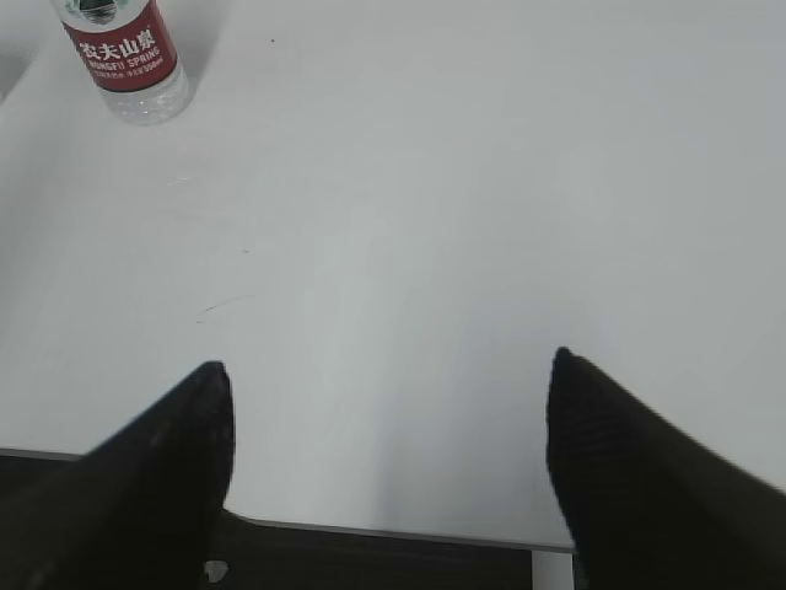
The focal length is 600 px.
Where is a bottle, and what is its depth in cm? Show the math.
Location: (127, 59)
Endpoints: (89, 70), (167, 31)
Size in pixels = √((167 − 89)² + (70 − 31)²) = 87 px
True size ≈ 6.0 cm
Depth = focal length × true size / size in pixels = 600 × 6.0 / 87 = 41.4 cm
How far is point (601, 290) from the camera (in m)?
0.378
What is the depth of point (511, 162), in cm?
43.6
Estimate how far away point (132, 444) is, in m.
0.086
